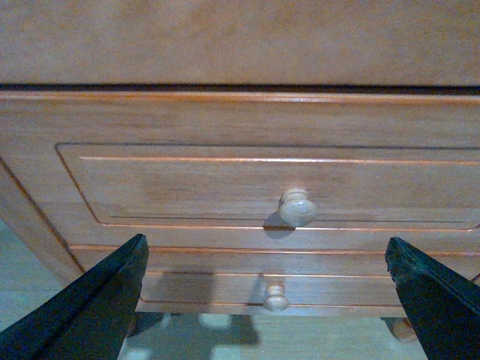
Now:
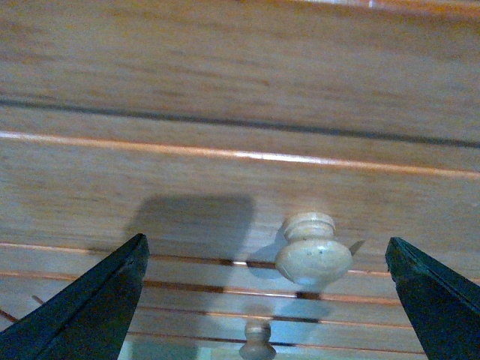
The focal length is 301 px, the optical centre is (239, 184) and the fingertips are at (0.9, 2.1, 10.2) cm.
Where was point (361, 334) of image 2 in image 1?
[350, 287]
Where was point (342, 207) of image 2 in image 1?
[311, 184]
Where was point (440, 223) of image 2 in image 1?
[365, 190]
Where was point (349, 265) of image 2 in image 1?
[315, 211]
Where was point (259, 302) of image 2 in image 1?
[273, 259]
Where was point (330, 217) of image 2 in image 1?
[305, 189]
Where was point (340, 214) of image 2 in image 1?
[311, 188]
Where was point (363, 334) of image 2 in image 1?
[352, 287]
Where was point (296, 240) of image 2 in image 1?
[286, 201]
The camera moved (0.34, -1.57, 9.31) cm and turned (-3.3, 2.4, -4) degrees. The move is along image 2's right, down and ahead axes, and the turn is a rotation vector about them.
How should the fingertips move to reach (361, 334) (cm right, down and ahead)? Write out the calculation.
In image 1: (350, 287)
Lens distortion: small
Corrected for the turn = (350, 287) rotated by (3.3, -2.4, 4) degrees = (327, 273)
Parallax in y = 273 - 334 = -61 px
Pixels from centre = 273 - 184 = 89 px
Depth = (focal length * move down - pixels from centre * move ahead) / parallax = (301 * (-1.57) - 89 * 9.31) / (-61) = (-472.57 - 828.59) / (-61) = -1301.16 / (-61) = 21.3 cm
Right of the camera ~ 8.7 cm
Down from the camera ~ 10.8 cm
From the fingertips = (right, down, depth) - fingertips = (8.7, 10.8, 21.3) - (0.9, 2.1, 10.2) = (7.8, 8.7, 11.1) cm
Between the fingers? no
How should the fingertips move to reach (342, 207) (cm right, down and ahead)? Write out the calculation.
In image 1: (311, 184)
Lens distortion: small
Corrected for the turn = (311, 184) rotated by (3.3, -2.4, 4) degrees = (298, 171)
Parallax in x = 298 - 342 = -44 px
Pixels from centre = 298 - 239 = 59 px
Depth = (focal length * move right - pixels from centre * move ahead) / parallax = (301 * 0.34 - 59 * 9.31) / (-44) = (102.34 - 549.29) / (-44) = -446.95 / (-44) = 10.2 cm
Right of the camera = (x - centre x) * depth / focal length = (342 - 239) * 10.2 / 301 = 3.5 cm
Down from the camera = (y - centre y) * depth / focal length = (207 - 184) * 10.2 / 301 = 0.8 cm
From the fingertips = (right, down, depth) - fingertips = (3.5, 0.8, 10.2) - (0.9, 2.1, 10.2) = (2.6, -1.3, 0.0) cm
Between the fingers? maybe
